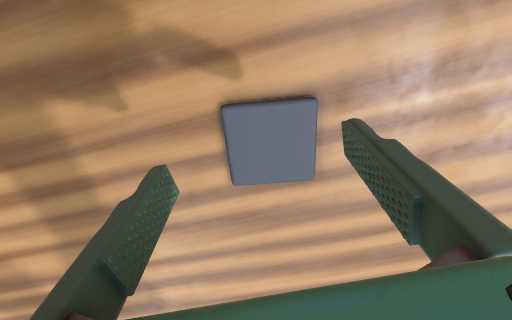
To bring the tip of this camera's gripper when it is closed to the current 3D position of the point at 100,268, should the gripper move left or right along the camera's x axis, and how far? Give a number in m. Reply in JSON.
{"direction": "left", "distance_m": 0.055}

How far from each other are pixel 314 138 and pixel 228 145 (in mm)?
86

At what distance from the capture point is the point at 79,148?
254 mm

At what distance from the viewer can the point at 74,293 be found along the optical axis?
0.251 ft

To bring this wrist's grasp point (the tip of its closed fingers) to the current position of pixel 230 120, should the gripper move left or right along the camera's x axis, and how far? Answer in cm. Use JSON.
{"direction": "left", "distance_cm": 2.3}

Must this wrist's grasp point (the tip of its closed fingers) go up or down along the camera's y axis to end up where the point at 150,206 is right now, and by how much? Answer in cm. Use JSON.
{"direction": "down", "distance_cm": 2.3}

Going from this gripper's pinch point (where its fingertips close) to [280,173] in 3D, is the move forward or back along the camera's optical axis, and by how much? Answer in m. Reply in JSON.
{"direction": "forward", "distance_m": 0.113}

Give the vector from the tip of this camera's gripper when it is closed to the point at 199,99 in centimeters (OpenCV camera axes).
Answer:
(-5.3, -5.7, 8.4)

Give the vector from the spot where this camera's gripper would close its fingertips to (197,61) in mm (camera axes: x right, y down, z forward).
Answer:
(-51, -86, 68)

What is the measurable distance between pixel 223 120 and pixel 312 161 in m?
0.100

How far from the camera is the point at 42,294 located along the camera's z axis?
1.225ft

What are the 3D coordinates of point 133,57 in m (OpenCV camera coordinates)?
(-0.107, -0.089, 0.212)

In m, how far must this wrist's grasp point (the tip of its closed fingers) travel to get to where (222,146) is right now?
0.114

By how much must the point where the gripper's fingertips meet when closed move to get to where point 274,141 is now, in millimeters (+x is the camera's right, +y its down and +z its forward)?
(19, -18, 95)

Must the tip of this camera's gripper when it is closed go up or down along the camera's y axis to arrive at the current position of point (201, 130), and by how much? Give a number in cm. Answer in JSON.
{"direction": "up", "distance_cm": 2.9}

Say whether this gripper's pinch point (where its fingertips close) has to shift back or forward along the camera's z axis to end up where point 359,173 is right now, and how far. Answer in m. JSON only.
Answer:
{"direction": "back", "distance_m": 0.025}

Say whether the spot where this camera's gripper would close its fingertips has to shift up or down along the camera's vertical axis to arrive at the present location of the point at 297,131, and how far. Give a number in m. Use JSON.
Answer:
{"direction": "up", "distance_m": 0.027}

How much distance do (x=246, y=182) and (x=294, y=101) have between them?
99 mm

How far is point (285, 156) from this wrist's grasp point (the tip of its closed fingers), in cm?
10.7

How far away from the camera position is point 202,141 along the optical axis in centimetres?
25.1
